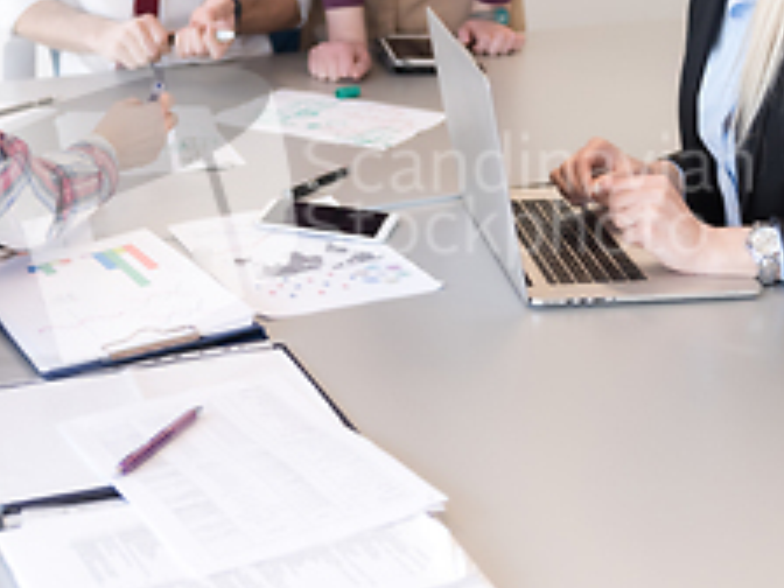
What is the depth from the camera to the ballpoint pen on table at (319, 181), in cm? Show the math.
Edge pixels: (291, 196), (349, 171)
Real span across the view ~ 7.8 cm
Span in the image = sqrt((349 - 291)**2 + (196 - 171)**2) = 63 px
Focal length ~ 1390 px
Depth = focal length * real span / span in the image = 1390 * 7.8 / 63 = 172.1 cm
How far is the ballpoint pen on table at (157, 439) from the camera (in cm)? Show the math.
Edge pixels: (116, 473), (202, 408)
Real span across the view ~ 8.2 cm
Span in the image = sqrt((202 - 116)**2 + (473 - 408)**2) = 108 px
Depth = focal length * real span / span in the image = 1390 * 8.2 / 108 = 105.5 cm
